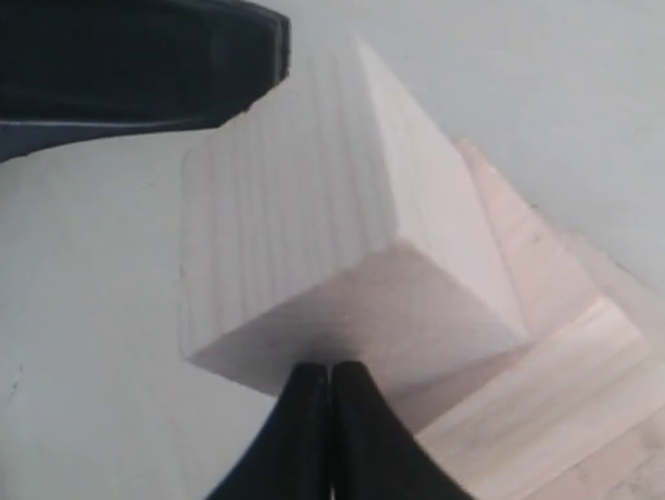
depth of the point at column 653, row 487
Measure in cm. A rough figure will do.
17 cm
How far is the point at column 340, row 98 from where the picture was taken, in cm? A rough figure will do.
12 cm
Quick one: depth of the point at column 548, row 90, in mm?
328 mm
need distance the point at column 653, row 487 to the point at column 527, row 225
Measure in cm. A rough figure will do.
9 cm
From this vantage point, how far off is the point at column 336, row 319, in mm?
113 mm
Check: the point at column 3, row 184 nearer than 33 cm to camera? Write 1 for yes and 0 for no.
0
